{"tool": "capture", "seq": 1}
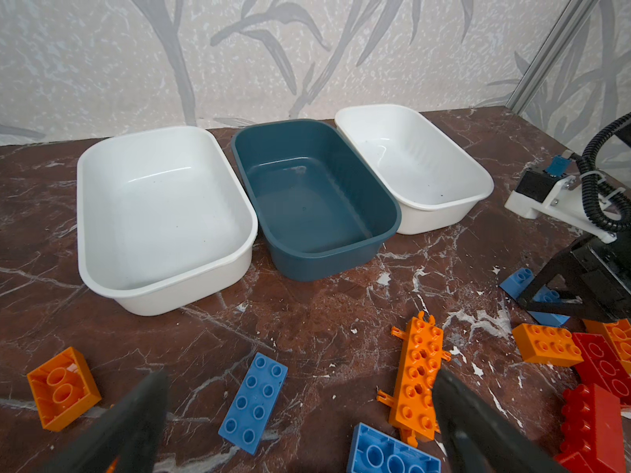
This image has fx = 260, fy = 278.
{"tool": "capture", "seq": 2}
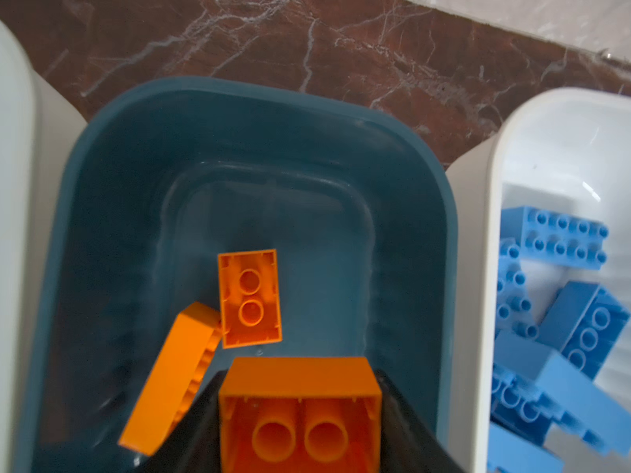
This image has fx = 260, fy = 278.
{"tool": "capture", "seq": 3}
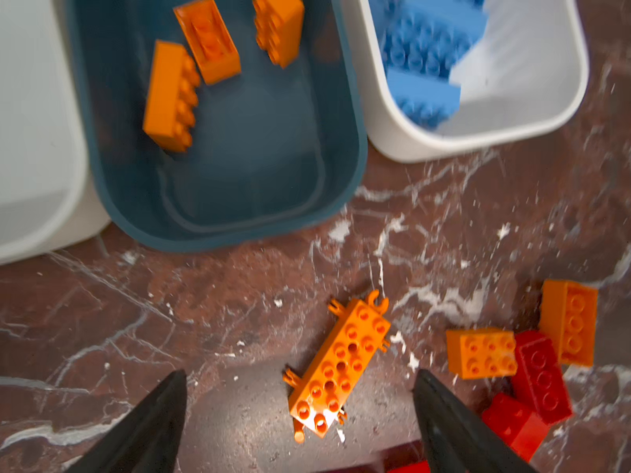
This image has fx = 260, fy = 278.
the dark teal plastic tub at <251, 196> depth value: 8.6 inches
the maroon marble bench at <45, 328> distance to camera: 7.5 inches
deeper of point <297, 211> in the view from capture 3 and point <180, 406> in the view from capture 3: point <297, 211> in the view from capture 3
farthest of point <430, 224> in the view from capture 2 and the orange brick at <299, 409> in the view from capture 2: point <430, 224> in the view from capture 2
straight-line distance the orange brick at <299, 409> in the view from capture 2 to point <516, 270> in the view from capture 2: 6.7 inches
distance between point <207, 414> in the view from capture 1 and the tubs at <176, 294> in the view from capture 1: 4.0 inches
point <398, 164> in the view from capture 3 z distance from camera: 9.7 inches
